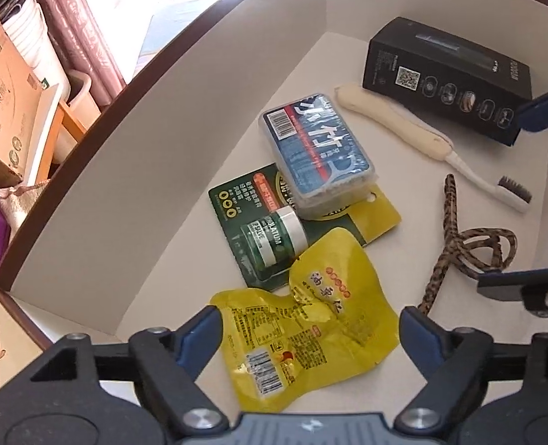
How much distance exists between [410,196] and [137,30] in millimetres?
1185

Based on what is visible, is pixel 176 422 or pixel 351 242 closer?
pixel 176 422

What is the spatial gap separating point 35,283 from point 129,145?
83mm

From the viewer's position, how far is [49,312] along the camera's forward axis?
0.513 ft

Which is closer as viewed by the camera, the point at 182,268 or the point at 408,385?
the point at 408,385

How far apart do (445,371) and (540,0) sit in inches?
10.70

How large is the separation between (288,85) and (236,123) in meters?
0.07

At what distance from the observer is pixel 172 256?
0.24m

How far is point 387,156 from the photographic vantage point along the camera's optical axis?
25.5 cm

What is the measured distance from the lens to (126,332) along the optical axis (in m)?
0.22

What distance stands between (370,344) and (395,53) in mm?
189

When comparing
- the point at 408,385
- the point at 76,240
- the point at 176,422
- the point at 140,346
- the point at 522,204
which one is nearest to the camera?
the point at 176,422

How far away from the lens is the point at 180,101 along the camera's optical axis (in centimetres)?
19.9

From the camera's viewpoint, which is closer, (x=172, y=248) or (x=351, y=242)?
(x=351, y=242)

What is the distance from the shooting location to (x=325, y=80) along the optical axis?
11.63 inches

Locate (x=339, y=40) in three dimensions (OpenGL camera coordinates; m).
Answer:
(0.058, 0.170, -0.315)

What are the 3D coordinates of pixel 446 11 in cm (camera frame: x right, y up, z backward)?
(13.3, 17.0, -23.9)

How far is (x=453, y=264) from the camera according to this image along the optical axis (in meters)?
0.21

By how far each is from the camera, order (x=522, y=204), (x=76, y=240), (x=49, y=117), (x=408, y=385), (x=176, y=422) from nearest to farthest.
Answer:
(x=176, y=422), (x=76, y=240), (x=408, y=385), (x=522, y=204), (x=49, y=117)

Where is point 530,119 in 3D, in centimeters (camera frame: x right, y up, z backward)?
(13.4, 5.5, -15.7)

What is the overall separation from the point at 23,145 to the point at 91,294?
779mm

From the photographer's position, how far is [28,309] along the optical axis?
0.14m

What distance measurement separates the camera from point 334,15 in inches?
11.81
